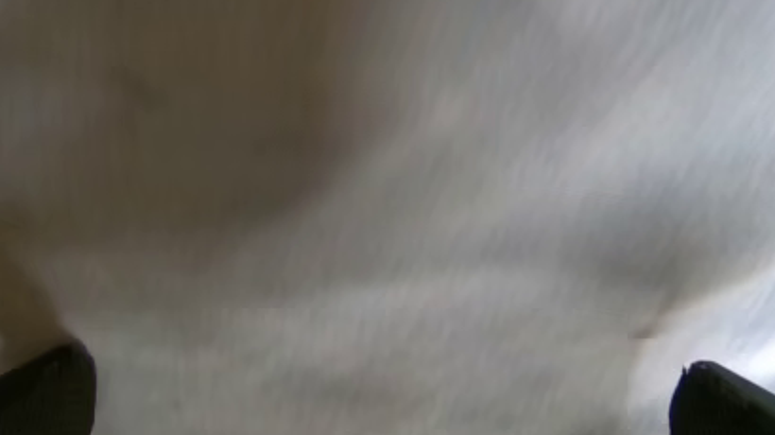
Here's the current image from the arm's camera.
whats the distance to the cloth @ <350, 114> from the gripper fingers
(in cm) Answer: Roughly 4.2 cm.
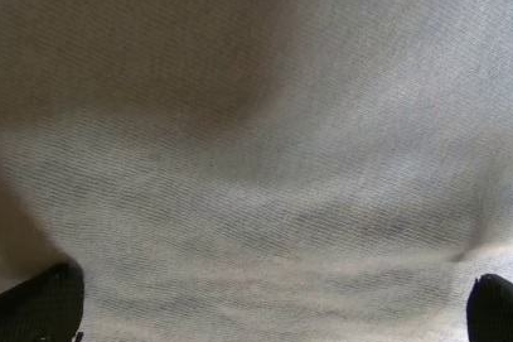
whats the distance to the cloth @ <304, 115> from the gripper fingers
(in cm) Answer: Roughly 4.2 cm.
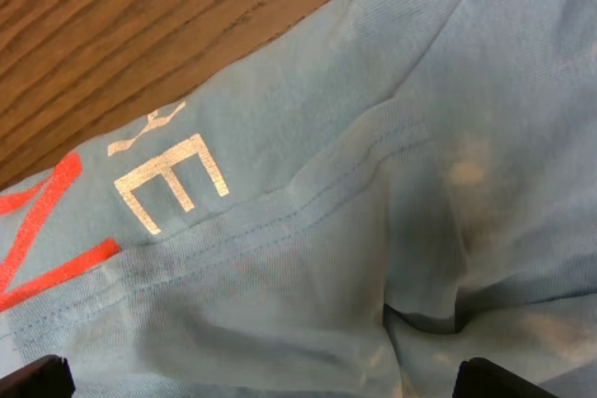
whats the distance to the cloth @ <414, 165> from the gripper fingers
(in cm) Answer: Roughly 7.8 cm.
